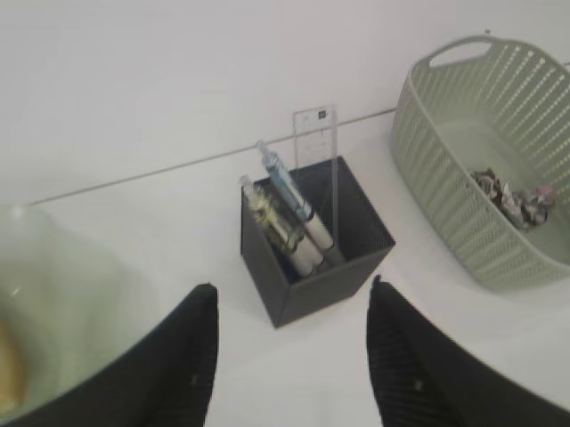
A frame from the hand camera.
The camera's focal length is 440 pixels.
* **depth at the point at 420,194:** 38 cm
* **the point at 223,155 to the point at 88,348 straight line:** 19 cm
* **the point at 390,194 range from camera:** 40 cm
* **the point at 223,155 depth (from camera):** 41 cm
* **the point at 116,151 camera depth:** 39 cm
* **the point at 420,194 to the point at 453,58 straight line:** 21 cm
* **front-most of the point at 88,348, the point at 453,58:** the point at 88,348
